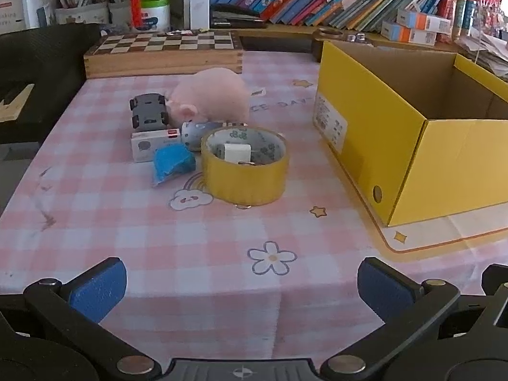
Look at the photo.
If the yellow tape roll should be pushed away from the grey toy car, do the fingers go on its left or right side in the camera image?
Left.
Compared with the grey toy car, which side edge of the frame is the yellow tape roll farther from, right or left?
Left.
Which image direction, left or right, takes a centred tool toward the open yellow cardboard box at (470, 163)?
Right.
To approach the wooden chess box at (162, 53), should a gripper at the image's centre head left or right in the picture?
Left.
